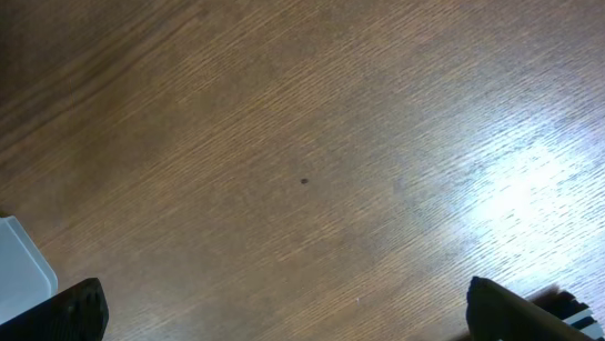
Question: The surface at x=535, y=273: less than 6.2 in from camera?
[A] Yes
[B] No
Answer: [B]

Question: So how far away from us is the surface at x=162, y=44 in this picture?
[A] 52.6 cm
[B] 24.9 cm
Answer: [B]

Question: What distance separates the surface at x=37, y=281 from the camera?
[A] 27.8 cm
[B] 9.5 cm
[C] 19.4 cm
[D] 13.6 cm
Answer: [A]

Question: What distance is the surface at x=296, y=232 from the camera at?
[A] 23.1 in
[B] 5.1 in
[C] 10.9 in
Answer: [C]

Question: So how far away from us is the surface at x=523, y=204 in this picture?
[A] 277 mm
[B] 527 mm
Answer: [A]

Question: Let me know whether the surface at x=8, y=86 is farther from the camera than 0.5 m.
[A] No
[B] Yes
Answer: [A]

